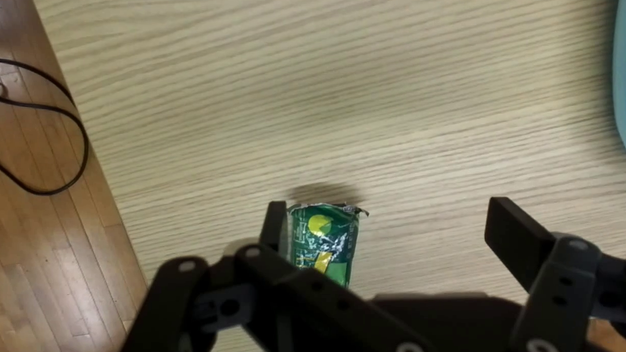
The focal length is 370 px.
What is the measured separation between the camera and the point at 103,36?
0.753 ft

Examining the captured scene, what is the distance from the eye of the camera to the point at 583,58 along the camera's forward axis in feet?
0.738

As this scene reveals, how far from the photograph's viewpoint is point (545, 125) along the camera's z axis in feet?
0.774

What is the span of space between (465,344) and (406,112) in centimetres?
17.4

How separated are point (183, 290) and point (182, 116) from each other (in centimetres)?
16.6

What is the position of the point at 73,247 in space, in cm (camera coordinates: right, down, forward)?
(-65.9, 19.8, 103.2)

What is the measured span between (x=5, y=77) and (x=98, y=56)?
92.8 cm

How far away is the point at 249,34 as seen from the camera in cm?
22.7

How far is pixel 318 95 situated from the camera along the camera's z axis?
235 mm

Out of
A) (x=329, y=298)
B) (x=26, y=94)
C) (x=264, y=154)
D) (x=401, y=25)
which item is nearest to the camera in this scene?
(x=329, y=298)

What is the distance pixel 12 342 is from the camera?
1.119 m

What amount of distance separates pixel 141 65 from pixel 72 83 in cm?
4.6

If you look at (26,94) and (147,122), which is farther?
(26,94)

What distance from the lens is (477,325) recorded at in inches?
3.46

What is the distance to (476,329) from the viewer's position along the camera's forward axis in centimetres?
8.6

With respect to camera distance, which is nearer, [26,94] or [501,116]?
[501,116]

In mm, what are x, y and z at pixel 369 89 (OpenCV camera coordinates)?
(35, -54, 233)
